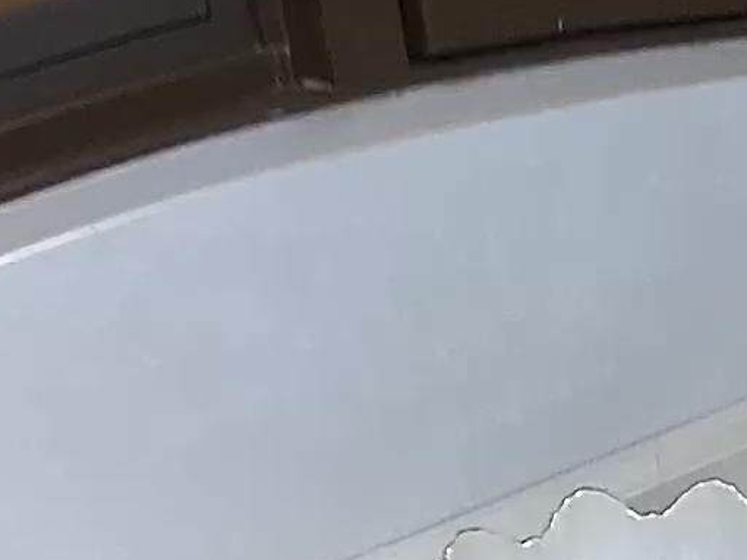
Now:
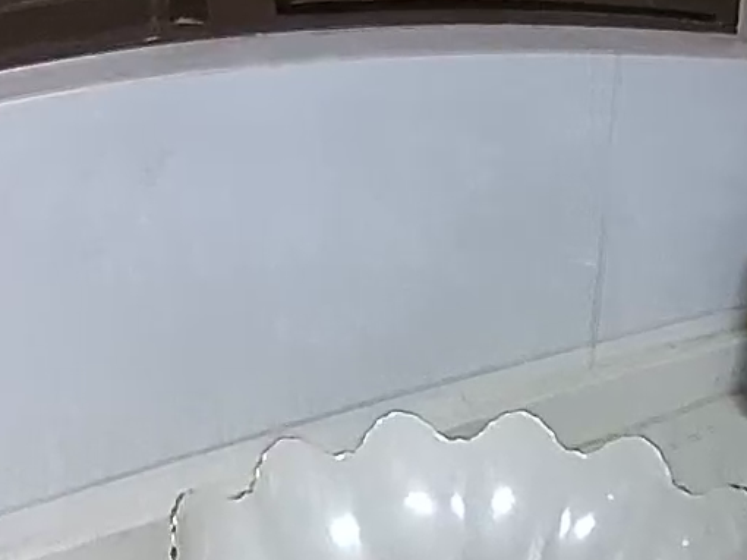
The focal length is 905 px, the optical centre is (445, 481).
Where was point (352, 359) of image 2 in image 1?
[531, 435]
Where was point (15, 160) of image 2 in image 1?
[143, 274]
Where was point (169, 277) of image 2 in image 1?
[328, 376]
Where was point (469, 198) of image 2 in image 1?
[641, 251]
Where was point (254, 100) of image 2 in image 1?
[398, 177]
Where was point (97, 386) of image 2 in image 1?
[262, 494]
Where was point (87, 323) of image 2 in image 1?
[244, 433]
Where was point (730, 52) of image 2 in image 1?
out of view
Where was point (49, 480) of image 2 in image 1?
out of view
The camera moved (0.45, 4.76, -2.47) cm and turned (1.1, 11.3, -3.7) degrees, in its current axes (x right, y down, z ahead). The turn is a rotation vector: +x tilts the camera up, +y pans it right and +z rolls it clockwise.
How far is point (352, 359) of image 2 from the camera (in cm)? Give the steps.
Match in image 1: (531, 435)
Lens distortion: small
With the camera's turn undone = (531, 435) rotated by (-1.1, -11.3, 3.7) degrees = (354, 452)
Disparity in y = 452 - 359 = 93 px
Pixels from centre = 452 - 481 = -29 px
Depth = (focal length * move down - pixels from centre * move ahead) / disparity = (905 * 4.76 - (-29) * (-2.47)) / 93 = (4307.8 - 71.63) / 93 = 4236.17 / 93 = 45.6 cm
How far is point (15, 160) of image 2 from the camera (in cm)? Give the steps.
Match in image 1: (143, 274)
Lens distortion: too large to triangulate
Estimated depth: about 31.1 cm
